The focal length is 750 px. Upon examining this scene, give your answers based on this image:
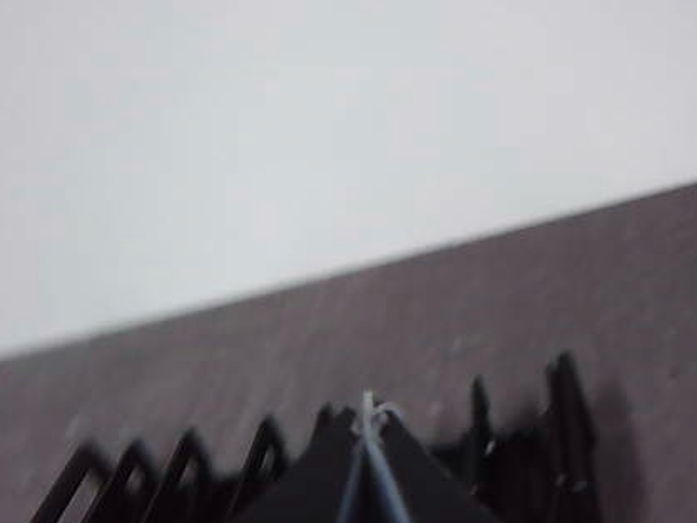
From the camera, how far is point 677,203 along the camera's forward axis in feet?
2.428

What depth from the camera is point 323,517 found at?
0.089 meters

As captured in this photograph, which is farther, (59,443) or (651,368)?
(59,443)

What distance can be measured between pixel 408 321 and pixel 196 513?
272mm

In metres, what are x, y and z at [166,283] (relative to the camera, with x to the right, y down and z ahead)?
(-0.221, 0.027, 0.924)

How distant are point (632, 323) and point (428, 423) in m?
0.187

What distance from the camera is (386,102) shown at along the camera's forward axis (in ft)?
2.508

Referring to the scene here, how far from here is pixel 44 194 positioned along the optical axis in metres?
0.876

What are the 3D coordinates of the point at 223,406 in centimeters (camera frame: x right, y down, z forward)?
(-12.1, 14.1, 73.2)

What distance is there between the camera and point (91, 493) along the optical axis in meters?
0.634

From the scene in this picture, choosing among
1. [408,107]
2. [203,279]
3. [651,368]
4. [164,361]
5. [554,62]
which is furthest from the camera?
[203,279]

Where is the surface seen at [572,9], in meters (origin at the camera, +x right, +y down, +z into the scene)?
(0.204, -0.231, 0.689)

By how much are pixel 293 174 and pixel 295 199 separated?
3.1cm

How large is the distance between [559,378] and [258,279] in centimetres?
49.2

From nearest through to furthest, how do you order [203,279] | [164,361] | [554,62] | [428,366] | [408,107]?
[428,366] → [554,62] → [408,107] → [164,361] → [203,279]

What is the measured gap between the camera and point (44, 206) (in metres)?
0.885

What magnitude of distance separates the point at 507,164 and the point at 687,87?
183 millimetres

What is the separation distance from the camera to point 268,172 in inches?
32.51

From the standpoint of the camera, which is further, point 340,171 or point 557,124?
point 340,171

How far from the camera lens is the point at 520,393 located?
595 millimetres

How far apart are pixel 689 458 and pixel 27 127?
721mm

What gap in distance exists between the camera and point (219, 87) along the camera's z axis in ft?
2.560

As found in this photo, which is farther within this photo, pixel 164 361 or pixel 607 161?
pixel 164 361
